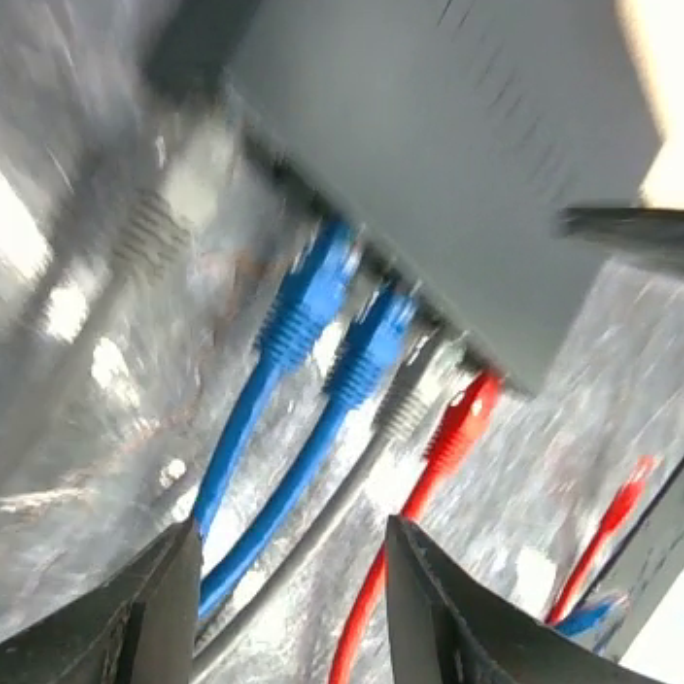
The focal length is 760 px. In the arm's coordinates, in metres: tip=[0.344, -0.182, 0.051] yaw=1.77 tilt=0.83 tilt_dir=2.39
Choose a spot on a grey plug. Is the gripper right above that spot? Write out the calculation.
Grey plug: pixel (410, 395)
Spot straight below the gripper: (162, 459)
Error right in the picture ≈ 0.073 m
Error up in the picture ≈ 0.002 m
Picture right, in the arm's axes = (cos(yaw), sin(yaw)) = (cos(1.77), sin(1.77)) = (-0.198, 0.980)
Picture up, in the arm's axes = (-sin(yaw), cos(yaw)) = (-0.980, -0.198)
Move = error right * picture right + error up * picture up = 0.073 * (-0.198, 0.980) + 0.002 * (-0.980, -0.198) = (-0.016, 0.071) m
Target = tip + move = (0.344, -0.182) + (-0.016, 0.071) = (0.328, -0.111) m
Length of the move = sqrt((-0.016)^2 + 0.071^2) = 0.073 m
Lined up (within 0.02 m)? 0.073 >= 0.02, so no
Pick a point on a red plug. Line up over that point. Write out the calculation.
Red plug: pixel (463, 412)
Spot straight below the gripper: (162, 459)
Error right in the picture ≈ 0.102 m
Error up in the picture ≈ -0.012 m (measured in the arm's xy plane; from this camera angle, the point appears above the landing spot)
Picture right, in the arm's axes = (cos(yaw), sin(yaw)) = (cos(1.77), sin(1.77)) = (-0.198, 0.980)
Picture up, in the arm's axes = (-sin(yaw), cos(yaw)) = (-0.980, -0.198)
Move = error right * picture right + error up * picture up = 0.102 * (-0.198, 0.980) + (-0.012) * (-0.980, -0.198) = (-0.008, 0.102) m
Target = tip + move = (0.344, -0.182) + (-0.008, 0.102) = (0.336, -0.080) m
Length of the move = sqrt((-0.008)^2 + 0.102^2) = 0.102 m
Lined up already (within 0.02 m)? 0.102 >= 0.02, so no
